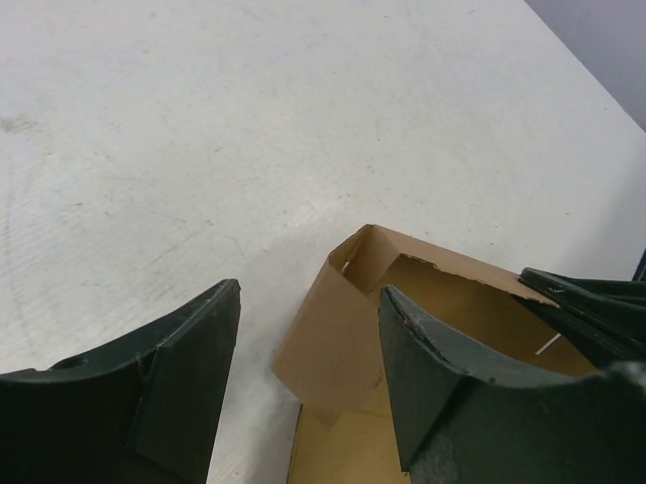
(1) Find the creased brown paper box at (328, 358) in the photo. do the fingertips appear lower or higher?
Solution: In the photo, the fingertips appear higher than the creased brown paper box at (328, 358).
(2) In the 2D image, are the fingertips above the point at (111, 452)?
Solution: Yes.
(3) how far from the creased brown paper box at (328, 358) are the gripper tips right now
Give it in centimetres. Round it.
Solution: The creased brown paper box at (328, 358) is 7 centimetres away.
